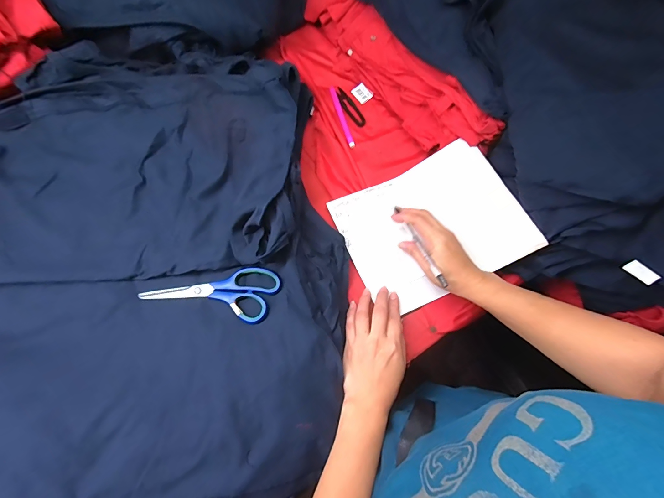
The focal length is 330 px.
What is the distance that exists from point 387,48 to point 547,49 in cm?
24.0

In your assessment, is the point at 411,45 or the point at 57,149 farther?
the point at 411,45

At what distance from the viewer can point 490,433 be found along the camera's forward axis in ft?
0.76

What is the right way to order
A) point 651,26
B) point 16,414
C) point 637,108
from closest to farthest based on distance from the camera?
point 16,414 → point 637,108 → point 651,26

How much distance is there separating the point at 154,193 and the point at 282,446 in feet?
1.21

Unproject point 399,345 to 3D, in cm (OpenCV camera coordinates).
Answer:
(8.5, 12.1, 41.0)

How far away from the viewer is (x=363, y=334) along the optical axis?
0.42m

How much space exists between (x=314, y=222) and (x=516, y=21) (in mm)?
416

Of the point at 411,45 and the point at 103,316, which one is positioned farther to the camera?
the point at 411,45

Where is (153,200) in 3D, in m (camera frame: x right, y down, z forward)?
(-0.251, -0.068, 0.457)

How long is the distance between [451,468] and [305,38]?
702mm

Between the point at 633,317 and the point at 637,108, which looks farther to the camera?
the point at 633,317

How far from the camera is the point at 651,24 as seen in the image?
1.427ft

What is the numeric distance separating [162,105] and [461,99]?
443 mm

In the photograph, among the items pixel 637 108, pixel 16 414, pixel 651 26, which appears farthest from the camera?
pixel 651 26

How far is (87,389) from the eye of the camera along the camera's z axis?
369 mm

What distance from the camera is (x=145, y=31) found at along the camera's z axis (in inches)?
19.31

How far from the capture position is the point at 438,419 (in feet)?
1.12

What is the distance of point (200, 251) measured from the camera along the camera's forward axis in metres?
0.44

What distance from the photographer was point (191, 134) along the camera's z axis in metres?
0.48

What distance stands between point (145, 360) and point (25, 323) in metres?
0.16

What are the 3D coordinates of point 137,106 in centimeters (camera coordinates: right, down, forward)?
(-28.6, -20.9, 47.8)

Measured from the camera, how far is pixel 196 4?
47.3 centimetres
